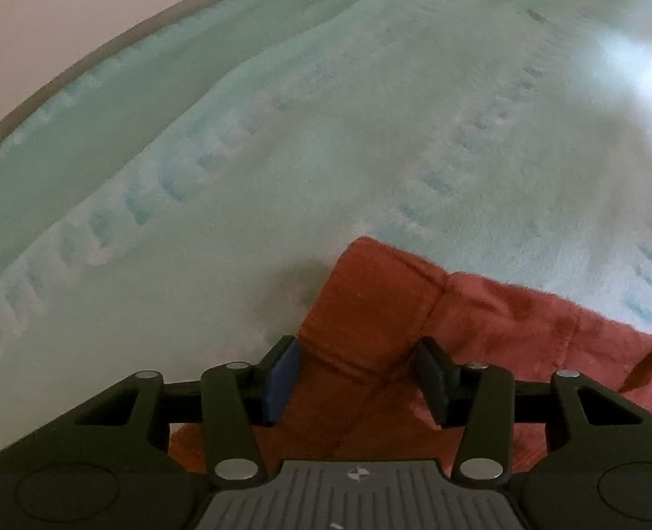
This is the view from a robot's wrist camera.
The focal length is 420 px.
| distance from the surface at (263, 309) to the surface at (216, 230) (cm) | 5.2 |
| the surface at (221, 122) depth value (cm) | 24.8 |
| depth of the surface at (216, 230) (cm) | 21.0 |
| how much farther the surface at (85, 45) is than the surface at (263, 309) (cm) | 3.0 |
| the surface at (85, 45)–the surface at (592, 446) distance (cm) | 31.8 |
